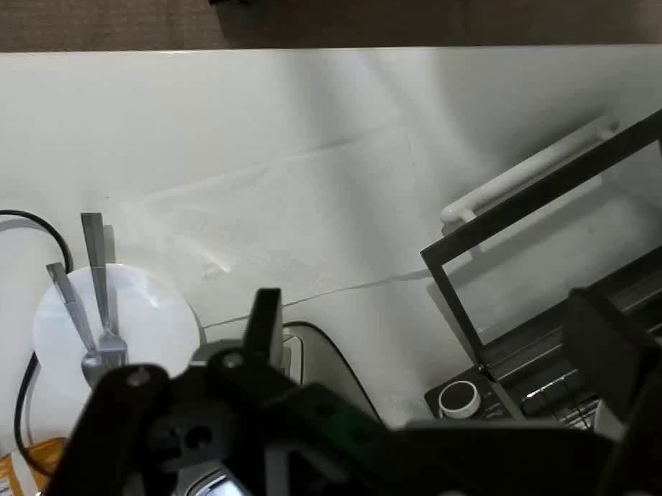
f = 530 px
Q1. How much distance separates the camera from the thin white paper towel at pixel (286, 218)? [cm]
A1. approx. 54.8 centimetres

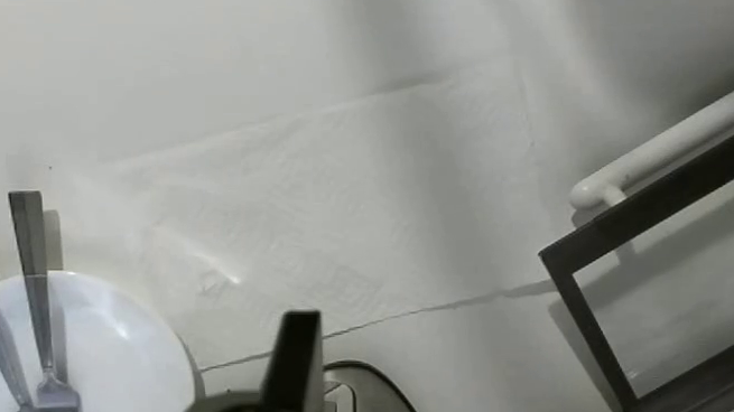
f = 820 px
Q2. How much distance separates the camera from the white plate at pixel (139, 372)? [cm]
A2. approx. 56.8 centimetres

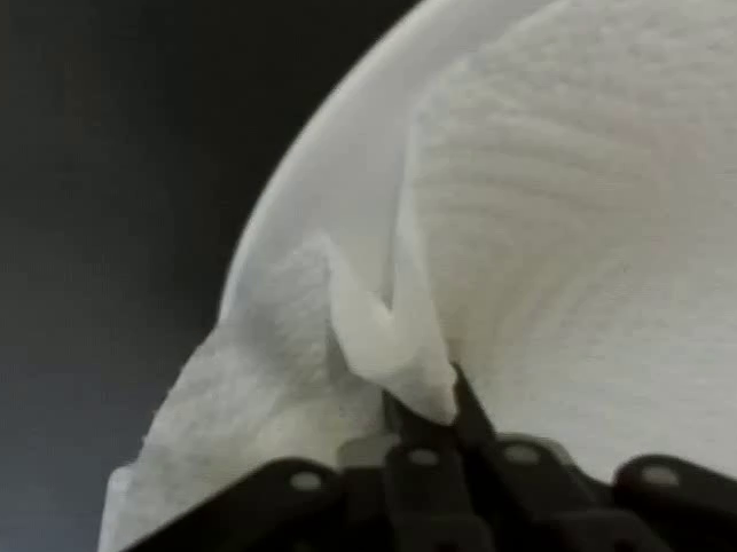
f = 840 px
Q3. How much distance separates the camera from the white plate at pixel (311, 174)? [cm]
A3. approx. 14.2 centimetres

